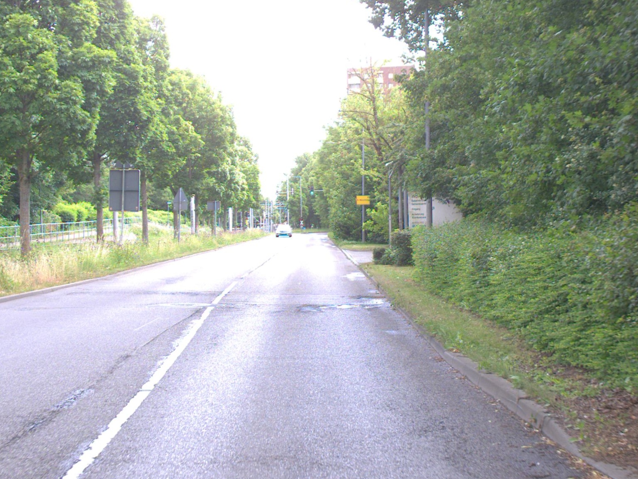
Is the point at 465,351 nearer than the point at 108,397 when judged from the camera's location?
No

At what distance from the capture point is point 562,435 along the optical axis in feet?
33.4

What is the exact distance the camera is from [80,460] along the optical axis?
9256mm

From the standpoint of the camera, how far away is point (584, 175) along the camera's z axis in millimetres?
15570

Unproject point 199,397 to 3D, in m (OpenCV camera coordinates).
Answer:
(-1.07, 1.42, 12.92)

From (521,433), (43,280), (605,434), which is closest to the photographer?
(605,434)

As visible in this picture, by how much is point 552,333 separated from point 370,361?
2.30 m

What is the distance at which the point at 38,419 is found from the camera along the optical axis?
11326 millimetres

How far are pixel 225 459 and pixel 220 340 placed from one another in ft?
32.0

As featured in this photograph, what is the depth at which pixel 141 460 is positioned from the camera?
30.6ft

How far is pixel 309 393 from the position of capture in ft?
43.2

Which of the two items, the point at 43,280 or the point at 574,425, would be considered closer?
the point at 574,425

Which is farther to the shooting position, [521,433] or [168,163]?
[168,163]

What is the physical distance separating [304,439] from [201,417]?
1494mm

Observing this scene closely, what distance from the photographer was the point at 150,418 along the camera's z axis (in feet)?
37.2

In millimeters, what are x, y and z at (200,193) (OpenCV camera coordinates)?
(-6202, -2382, 74754)

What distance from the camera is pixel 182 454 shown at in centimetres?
956

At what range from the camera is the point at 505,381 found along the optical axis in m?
13.1

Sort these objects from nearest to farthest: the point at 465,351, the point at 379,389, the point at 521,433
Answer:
the point at 521,433 → the point at 379,389 → the point at 465,351

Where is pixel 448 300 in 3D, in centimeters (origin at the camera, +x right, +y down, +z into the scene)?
(233, 109, 2586)

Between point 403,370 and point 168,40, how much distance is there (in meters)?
48.9

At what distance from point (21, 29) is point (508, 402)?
26266 mm

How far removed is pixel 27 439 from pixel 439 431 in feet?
10.0
